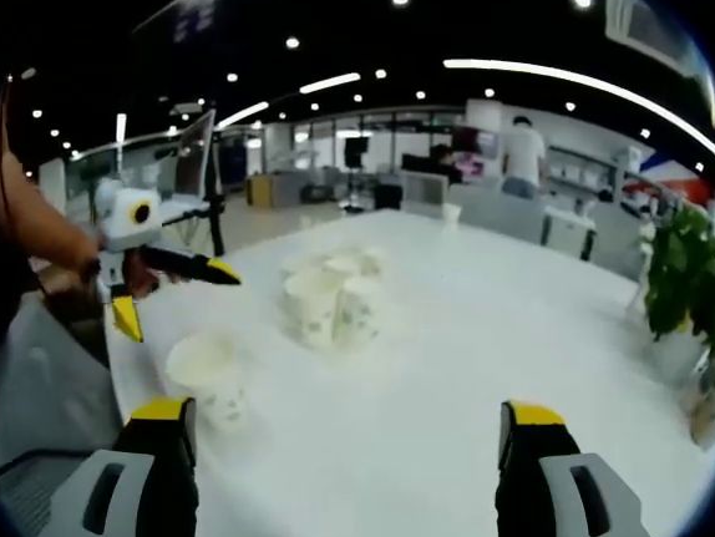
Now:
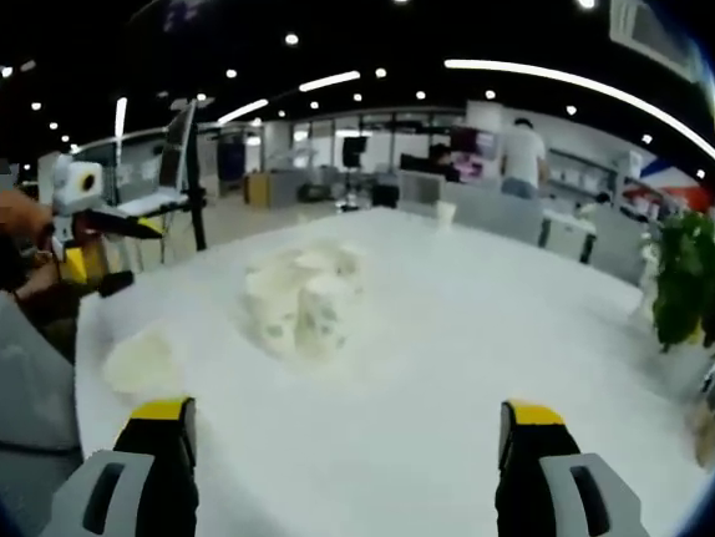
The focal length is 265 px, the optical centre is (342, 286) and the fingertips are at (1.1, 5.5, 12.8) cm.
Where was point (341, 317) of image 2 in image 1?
[374, 313]
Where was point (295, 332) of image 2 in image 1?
[332, 327]
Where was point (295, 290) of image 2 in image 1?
[334, 291]
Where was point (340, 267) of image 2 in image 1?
[365, 269]
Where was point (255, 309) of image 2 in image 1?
[296, 309]
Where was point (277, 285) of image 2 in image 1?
[316, 287]
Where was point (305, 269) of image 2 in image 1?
[338, 272]
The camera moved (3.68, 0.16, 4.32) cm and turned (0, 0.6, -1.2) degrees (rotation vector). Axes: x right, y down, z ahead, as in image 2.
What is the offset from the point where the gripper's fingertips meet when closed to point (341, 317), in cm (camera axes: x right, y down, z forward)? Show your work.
Same point in image 1: (374, 313)
Lens distortion: small
Corrected for the turn = (374, 313) rotated by (0, -0.6, 1.2) degrees = (371, 314)
Shift in x = 371 - 341 = 30 px
Pixels from centre = 371 - 342 = 29 px
Depth = (focal length * move right - pixels from centre * move ahead) / shift = (265 * 3.68 - 29 * 4.32) / 30 = (975.2 - 125.28) / 30 = 849.92 / 30 = 28.3 cm
Right of the camera = (x - centre x) * depth / focal length = (341 - 342) * 28.3 / 265 = -0.1 cm
Down from the camera = (y - centre y) * depth / focal length = (317 - 286) * 28.3 / 265 = 3.3 cm
From the fingertips = (right, down, depth) - fingertips = (-0.1, 3.3, 28.3) - (1.1, 5.5, 12.8) = (-1.2, -2.2, 15.5) cm
Is that point where the fingertips would close? no
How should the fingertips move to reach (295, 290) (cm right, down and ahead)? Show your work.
Same point in image 1: (334, 291)
Lens distortion: small
Corrected for the turn = (334, 291) rotated by (0, -0.6, 1.2) degrees = (331, 291)
Shift in x = 331 - 295 = 36 px
Pixels from centre = 331 - 342 = -11 px
Depth = (focal length * move right - pixels from centre * move ahead) / shift = (265 * 3.68 - (-11) * 4.32) / 36 = (975.2 - (-47.52)) / 36 = 1022.72 / 36 = 28.4 cm
Right of the camera = (x - centre x) * depth / focal length = (295 - 342) * 28.4 / 265 = -5.0 cm
Down from the camera = (y - centre y) * depth / focal length = (290 - 286) * 28.4 / 265 = 0.4 cm
From the fingertips = (right, down, depth) - fingertips = (-5.0, 0.4, 28.4) - (1.1, 5.5, 12.8) = (-6.1, -5.1, 15.6) cm
Is that point where the fingertips would close? no
